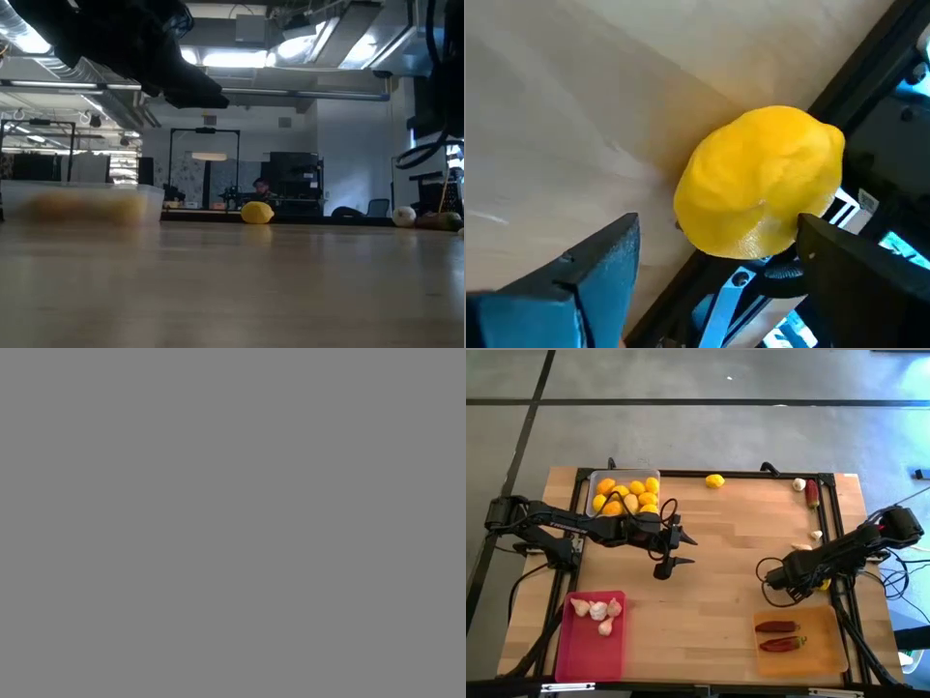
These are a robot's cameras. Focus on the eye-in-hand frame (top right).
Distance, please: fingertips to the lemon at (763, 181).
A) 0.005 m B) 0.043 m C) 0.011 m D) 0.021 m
D
